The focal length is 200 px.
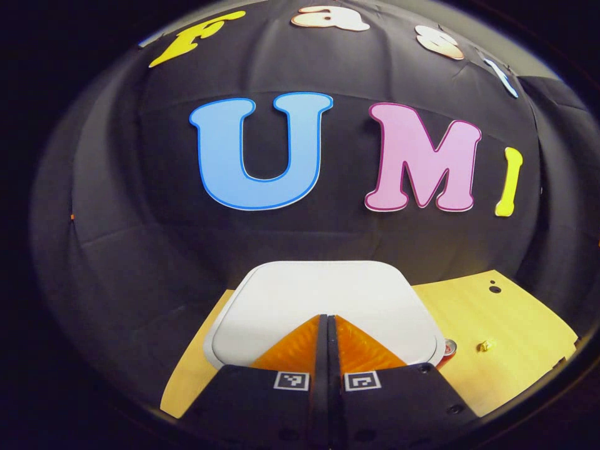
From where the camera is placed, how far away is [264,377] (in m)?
0.062

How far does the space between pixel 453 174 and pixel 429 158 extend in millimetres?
98

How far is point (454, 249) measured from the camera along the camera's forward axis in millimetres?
513

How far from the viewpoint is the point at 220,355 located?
115 millimetres

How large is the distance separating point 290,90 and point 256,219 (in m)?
0.358

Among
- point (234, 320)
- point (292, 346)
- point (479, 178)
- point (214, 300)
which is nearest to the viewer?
point (292, 346)

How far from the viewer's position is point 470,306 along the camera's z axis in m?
0.418

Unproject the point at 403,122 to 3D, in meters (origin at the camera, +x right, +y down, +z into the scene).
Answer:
(0.233, -0.281, 0.367)

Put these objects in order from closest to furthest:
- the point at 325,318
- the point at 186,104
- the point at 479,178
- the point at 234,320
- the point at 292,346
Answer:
the point at 292,346, the point at 325,318, the point at 234,320, the point at 186,104, the point at 479,178

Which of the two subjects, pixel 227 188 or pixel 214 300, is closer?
pixel 227 188

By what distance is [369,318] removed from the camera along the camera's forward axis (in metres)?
0.162

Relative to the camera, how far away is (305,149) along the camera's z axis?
0.407 metres

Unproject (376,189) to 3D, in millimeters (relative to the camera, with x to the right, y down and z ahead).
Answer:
(180, -97, 442)

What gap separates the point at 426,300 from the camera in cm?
50.7

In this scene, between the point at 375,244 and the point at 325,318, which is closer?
the point at 325,318

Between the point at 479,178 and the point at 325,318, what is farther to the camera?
the point at 479,178

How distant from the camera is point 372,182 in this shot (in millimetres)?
437

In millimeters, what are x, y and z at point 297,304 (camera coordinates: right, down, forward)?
(-4, 94, 194)

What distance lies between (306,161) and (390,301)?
0.353 meters

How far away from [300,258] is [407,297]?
1.190 feet

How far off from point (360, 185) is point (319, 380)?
1.448ft

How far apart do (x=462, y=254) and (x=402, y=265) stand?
249 millimetres

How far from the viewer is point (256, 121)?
38.2cm
